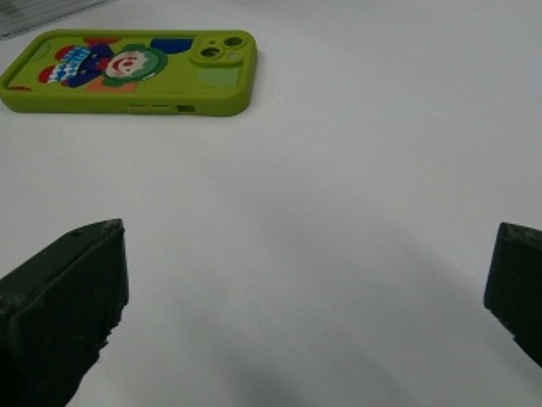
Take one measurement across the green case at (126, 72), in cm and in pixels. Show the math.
Actual span ≈ 15.3 cm
Opposite edges: (5, 72), (253, 72)
Span in the image = 253 - 5 = 248 px
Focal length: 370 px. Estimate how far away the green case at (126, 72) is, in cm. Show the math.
Depth = focal length * actual span / span in the image = 370 * 15.3 / 248 = 22.8 cm
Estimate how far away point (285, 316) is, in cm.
14.1
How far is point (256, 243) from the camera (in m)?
0.16
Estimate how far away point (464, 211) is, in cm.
16.7
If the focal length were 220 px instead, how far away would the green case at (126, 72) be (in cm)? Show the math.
Depth = focal length * actual span / span in the image = 220 * 15.3 / 248 = 13.6 cm
